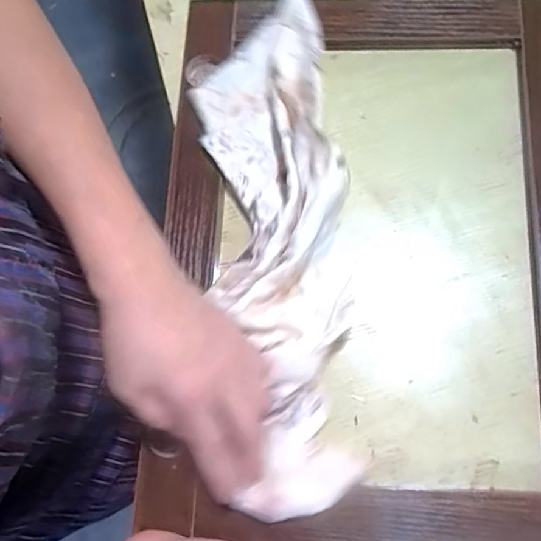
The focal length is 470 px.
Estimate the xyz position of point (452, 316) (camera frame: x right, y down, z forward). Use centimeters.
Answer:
(14.7, 3.7, 36.6)

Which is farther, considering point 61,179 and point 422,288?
point 422,288

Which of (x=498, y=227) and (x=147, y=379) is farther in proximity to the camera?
(x=498, y=227)

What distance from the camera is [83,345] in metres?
0.363

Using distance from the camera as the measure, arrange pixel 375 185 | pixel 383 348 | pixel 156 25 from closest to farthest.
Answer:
pixel 383 348
pixel 375 185
pixel 156 25

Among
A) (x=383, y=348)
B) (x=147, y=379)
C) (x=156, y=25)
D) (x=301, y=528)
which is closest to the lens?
(x=147, y=379)

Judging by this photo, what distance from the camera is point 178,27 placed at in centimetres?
47.9

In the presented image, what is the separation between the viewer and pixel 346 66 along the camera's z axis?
1.472 feet

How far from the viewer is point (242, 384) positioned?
1.006 feet

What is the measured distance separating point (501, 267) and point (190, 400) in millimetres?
262

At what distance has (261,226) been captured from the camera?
377mm

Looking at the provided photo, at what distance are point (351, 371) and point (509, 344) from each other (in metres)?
0.125

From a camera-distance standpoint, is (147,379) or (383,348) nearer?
(147,379)

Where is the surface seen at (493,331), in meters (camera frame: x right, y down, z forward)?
(0.177, 0.049, 0.356)

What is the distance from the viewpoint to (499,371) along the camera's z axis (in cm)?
34.8

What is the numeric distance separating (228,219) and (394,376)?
0.634 ft

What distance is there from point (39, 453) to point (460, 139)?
0.413m

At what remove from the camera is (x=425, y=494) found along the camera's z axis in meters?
0.318

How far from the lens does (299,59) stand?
1.365 feet

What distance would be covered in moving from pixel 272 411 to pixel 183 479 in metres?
0.083

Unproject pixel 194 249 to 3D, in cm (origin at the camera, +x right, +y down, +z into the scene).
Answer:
(-6.2, -1.6, 40.6)

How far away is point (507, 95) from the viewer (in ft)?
1.330

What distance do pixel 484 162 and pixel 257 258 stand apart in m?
0.213
